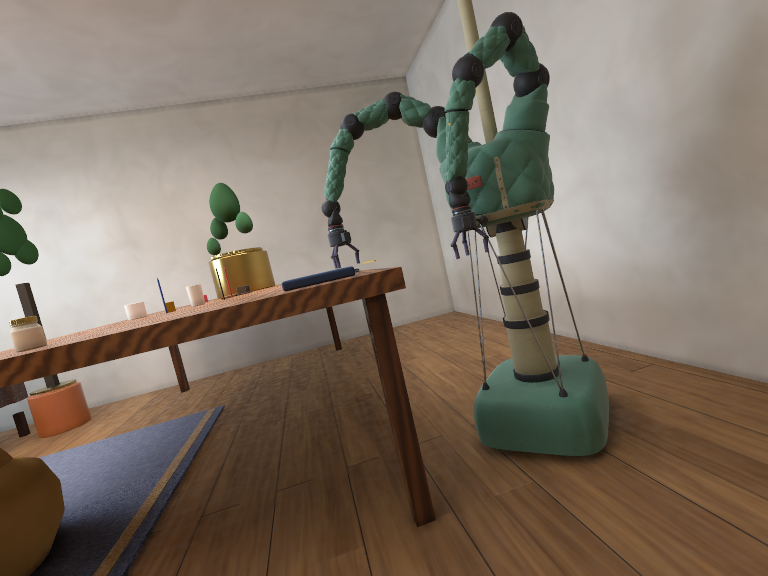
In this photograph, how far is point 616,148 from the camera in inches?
72.04

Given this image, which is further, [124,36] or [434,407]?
[124,36]

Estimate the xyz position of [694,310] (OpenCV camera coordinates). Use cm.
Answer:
(136.9, 9.9, 164.5)

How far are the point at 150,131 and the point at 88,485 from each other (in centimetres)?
317.4

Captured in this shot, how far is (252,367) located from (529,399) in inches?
122.14

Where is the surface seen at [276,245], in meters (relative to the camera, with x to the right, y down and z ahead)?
(-1.128, -0.446, 3.915)

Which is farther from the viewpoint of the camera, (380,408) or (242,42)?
(242,42)

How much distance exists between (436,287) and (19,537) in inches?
144.80

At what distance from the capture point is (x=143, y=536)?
1.326 meters

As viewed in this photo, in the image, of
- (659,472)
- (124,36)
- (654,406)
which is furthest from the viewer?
(124,36)

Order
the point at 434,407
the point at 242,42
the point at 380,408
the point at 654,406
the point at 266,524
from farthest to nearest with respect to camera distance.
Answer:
1. the point at 242,42
2. the point at 380,408
3. the point at 434,407
4. the point at 654,406
5. the point at 266,524

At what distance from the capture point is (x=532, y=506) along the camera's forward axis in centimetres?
107.9

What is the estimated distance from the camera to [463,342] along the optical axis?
2955 mm

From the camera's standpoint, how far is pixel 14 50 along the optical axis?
252.3 cm

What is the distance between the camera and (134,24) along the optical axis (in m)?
2.531

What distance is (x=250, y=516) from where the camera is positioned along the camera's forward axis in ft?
4.366

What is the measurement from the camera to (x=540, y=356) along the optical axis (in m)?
1.421

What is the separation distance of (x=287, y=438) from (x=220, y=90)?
3338mm

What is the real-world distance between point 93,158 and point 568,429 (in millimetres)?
4409

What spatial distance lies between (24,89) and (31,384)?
2.565m

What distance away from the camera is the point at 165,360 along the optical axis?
3.722 meters

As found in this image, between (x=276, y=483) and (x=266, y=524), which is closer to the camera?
(x=266, y=524)

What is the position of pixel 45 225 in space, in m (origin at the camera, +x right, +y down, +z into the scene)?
(-3.144, -0.581, 3.466)
